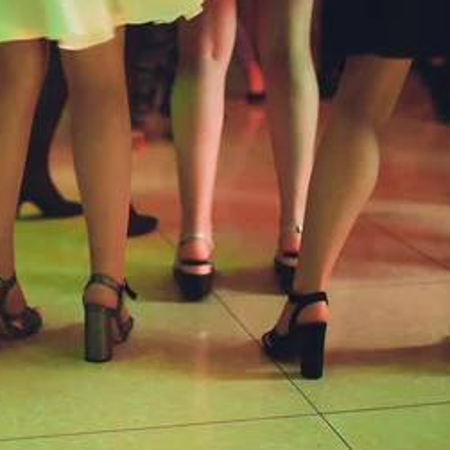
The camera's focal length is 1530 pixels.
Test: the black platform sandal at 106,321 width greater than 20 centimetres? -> No.
